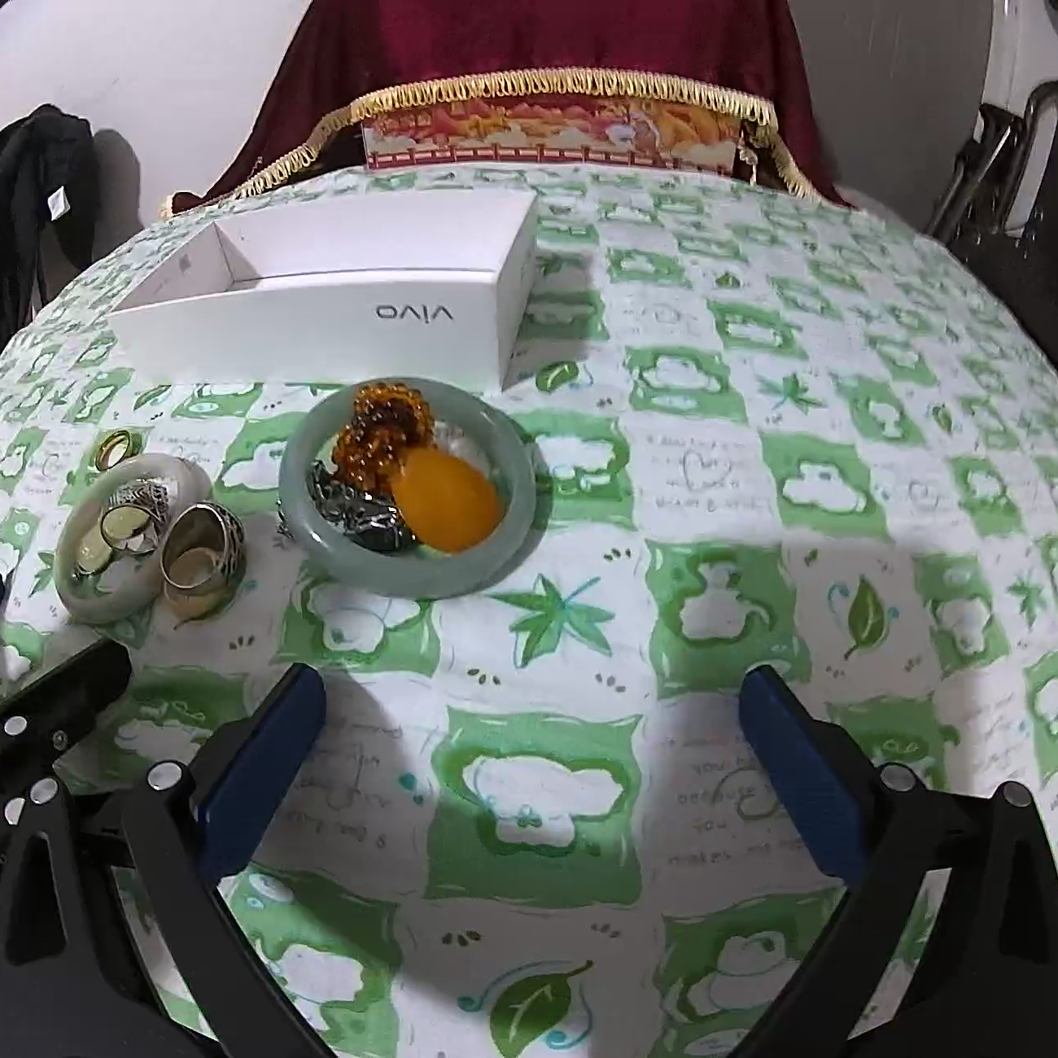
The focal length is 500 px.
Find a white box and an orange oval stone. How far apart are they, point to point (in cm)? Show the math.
White box: pixel (347, 288), depth ≈ 14.2 cm
Orange oval stone: pixel (452, 509), depth ≈ 12.5 cm
Difference in the image plane ≈ 8.4 cm
Depth difference = 14.2 − 12.5 = 1.7 cm
Straight-line distance = √(difference in the image plane² + depth difference²) = √(8.4² + 1.7²) = 8.6 cm
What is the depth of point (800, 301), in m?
0.226
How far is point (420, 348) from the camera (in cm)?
16.1
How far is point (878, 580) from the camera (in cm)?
12.7
